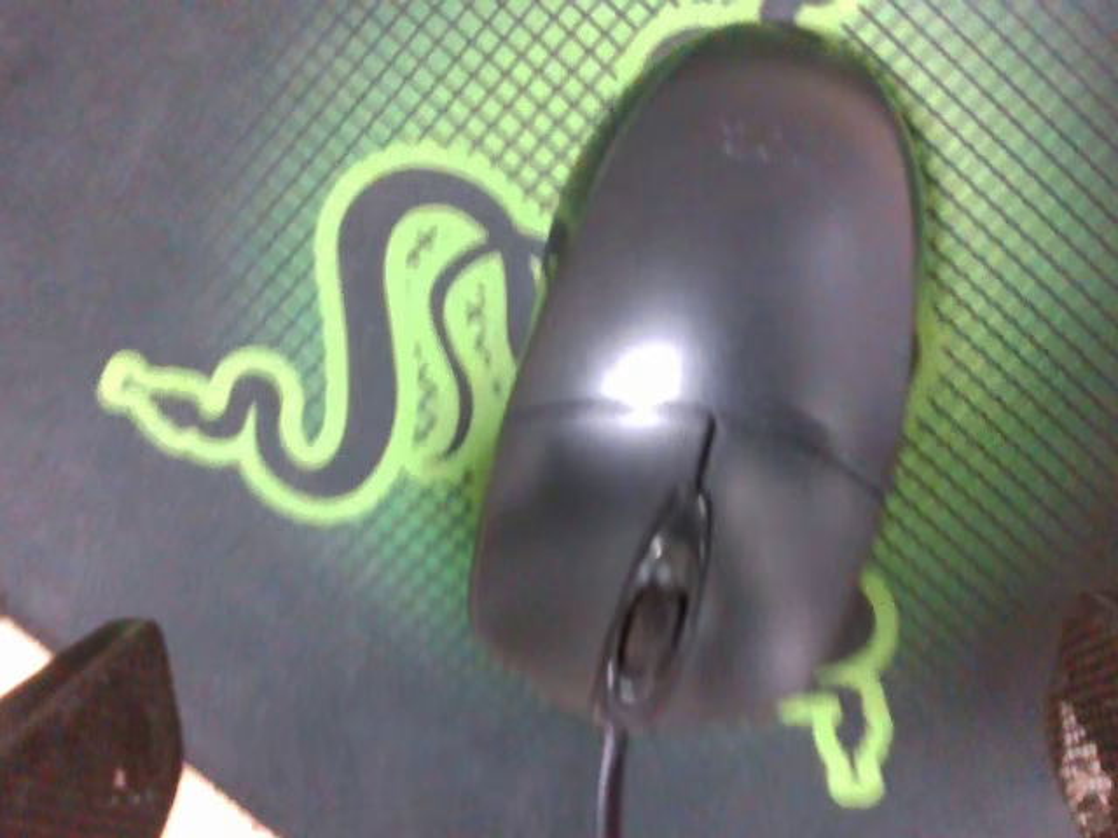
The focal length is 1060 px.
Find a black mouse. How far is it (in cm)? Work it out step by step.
Pixel: (704, 423)
Endpoints: (533, 333), (902, 427)
Span in the image = sqrt((902 - 533)^2 + (427 - 333)^2) = 381 px
Actual span: about 5.3 cm
Distance = focal length * actual span / span in the image = 1060 * 5.3 / 381 = 14.7 cm
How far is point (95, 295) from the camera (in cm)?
18.3
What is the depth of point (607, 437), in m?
0.143
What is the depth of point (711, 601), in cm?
14.8
